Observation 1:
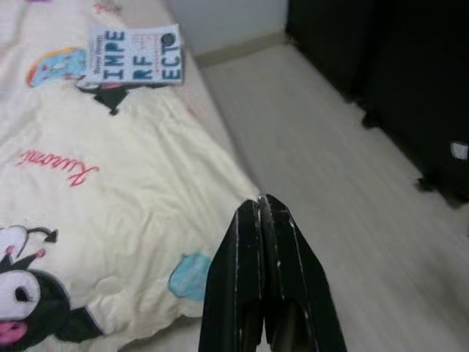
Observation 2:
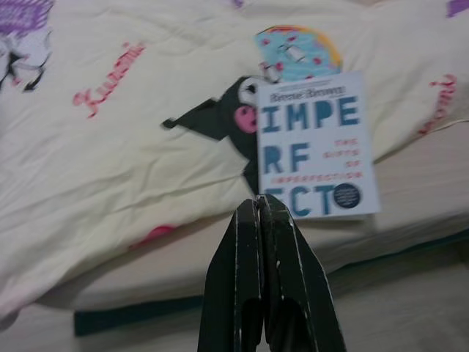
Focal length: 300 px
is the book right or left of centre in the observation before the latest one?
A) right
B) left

B)

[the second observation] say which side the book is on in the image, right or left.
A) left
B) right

B)

